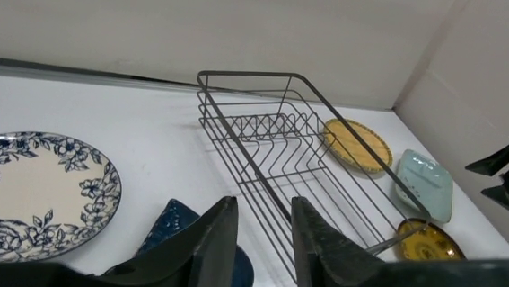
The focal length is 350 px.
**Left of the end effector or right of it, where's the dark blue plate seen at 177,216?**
Left.

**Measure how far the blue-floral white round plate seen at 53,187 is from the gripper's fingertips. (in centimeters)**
43.4 cm.

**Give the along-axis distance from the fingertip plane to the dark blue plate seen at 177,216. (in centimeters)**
16.3 cm.

